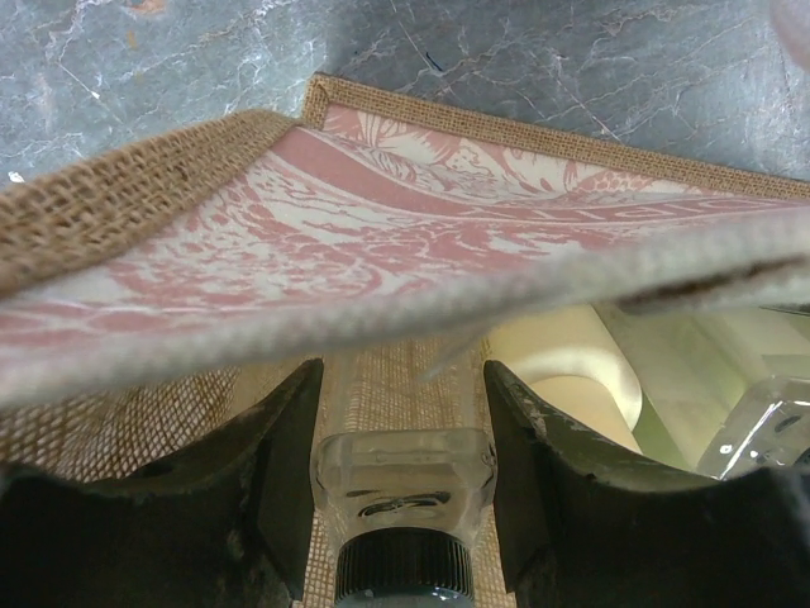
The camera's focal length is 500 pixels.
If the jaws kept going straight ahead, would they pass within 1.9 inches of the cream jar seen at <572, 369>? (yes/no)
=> No
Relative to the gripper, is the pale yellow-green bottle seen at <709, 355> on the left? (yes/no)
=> No
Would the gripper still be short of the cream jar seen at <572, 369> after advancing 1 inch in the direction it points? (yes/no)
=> No
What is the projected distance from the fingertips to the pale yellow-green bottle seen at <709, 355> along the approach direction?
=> 0.7 centimeters
